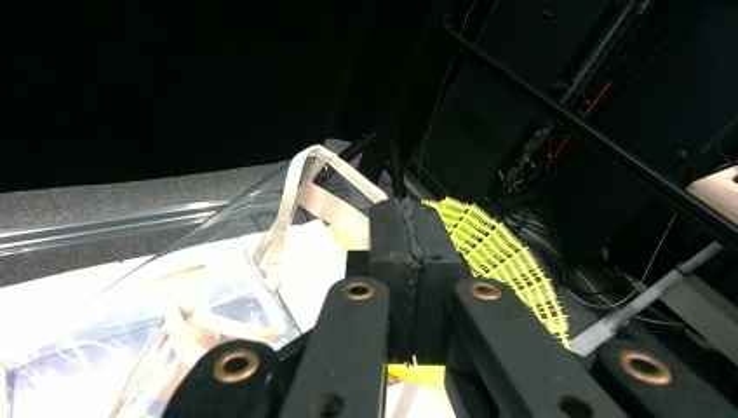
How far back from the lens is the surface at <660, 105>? That's 127.5 cm.
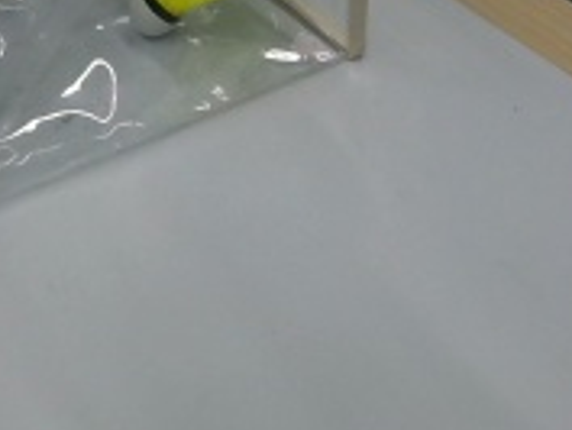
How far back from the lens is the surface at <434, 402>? That's 26.0 cm.
